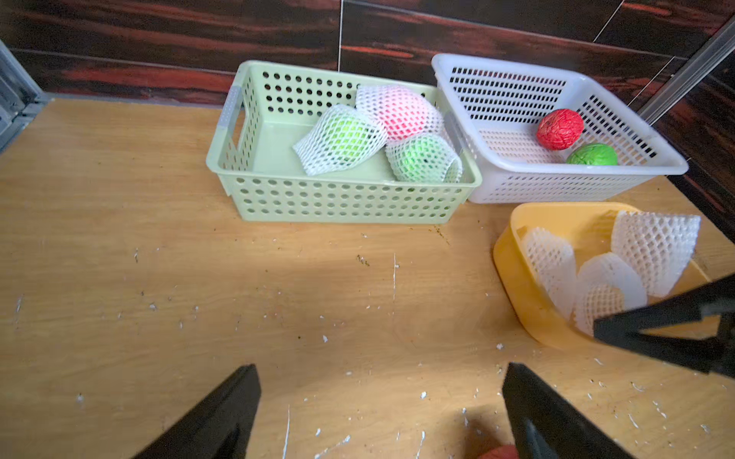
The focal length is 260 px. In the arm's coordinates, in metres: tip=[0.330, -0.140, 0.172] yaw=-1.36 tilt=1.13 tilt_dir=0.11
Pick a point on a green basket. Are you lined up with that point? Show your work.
Green basket: pixel (345, 203)
Where the gripper would land if lowered straight down: (337, 415)
Gap right in the picture ~ -0.012 m (measured in the arm's xy plane; from this camera angle, the point appears right of the landing spot)
Gap up in the picture ~ 0.188 m
Picture right, in the arm's axes = (cos(yaw), sin(yaw)) = (cos(-1.36), sin(-1.36)) = (0.209, -0.978)
Picture up, in the arm's axes = (-sin(yaw), cos(yaw)) = (0.978, 0.209)
Move = gap right * picture right + gap up * picture up = -0.012 * (0.209, -0.978) + 0.188 * (0.978, 0.209) = (0.181, 0.051) m
Goal = tip + move = (0.330, -0.140) + (0.181, 0.051) = (0.511, -0.089) m
Distance to move = sqrt(0.181**2 + 0.051**2) = 0.188 m
Lined up (within 0.02 m)? 0.188 >= 0.02, so no
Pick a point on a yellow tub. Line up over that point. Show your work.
Yellow tub: pixel (517, 278)
Where the gripper would land if lowered straight down: (337, 415)
Gap right in the picture ~ 0.189 m
Gap up in the picture ~ 0.122 m
Picture right, in the arm's axes = (cos(yaw), sin(yaw)) = (cos(-1.36), sin(-1.36)) = (0.209, -0.978)
Picture up, in the arm's axes = (-sin(yaw), cos(yaw)) = (0.978, 0.209)
Move = gap right * picture right + gap up * picture up = 0.189 * (0.209, -0.978) + 0.122 * (0.978, 0.209) = (0.159, -0.159) m
Goal = tip + move = (0.330, -0.140) + (0.159, -0.159) = (0.489, -0.299) m
Distance to move = sqrt(0.159**2 + (-0.159)**2) = 0.225 m
Lined up before the move (within 0.02 m)? 0.225 >= 0.02, so no
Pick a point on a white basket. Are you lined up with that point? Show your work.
White basket: pixel (557, 186)
Where the gripper would land if lowered straight down: (337, 415)
Gap right in the picture ~ 0.271 m
Gap up in the picture ~ 0.245 m
Picture right, in the arm's axes = (cos(yaw), sin(yaw)) = (cos(-1.36), sin(-1.36)) = (0.209, -0.978)
Picture up, in the arm's axes = (-sin(yaw), cos(yaw)) = (0.978, 0.209)
Move = gap right * picture right + gap up * picture up = 0.271 * (0.209, -0.978) + 0.245 * (0.978, 0.209) = (0.296, -0.214) m
Goal = tip + move = (0.330, -0.140) + (0.296, -0.214) = (0.626, -0.354) m
Distance to move = sqrt(0.296**2 + (-0.214)**2) = 0.365 m
Lined up (within 0.02 m)? 0.365 >= 0.02, so no
